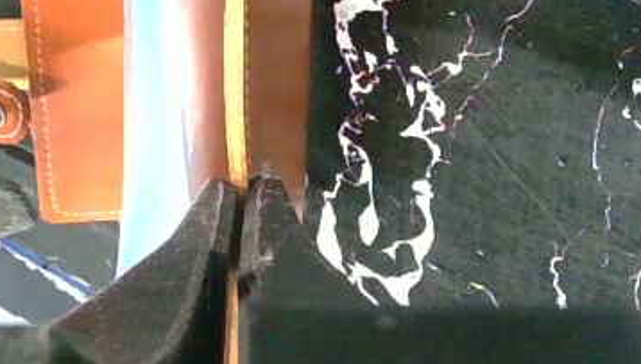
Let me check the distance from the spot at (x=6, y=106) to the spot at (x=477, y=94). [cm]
approximately 12.0cm

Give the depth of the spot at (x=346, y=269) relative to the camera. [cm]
approximately 26.1cm

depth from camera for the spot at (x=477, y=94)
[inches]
approximately 7.8in

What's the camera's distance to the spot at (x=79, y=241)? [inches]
approximately 14.4in

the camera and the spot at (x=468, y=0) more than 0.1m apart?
yes

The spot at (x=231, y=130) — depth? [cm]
approximately 14.7cm

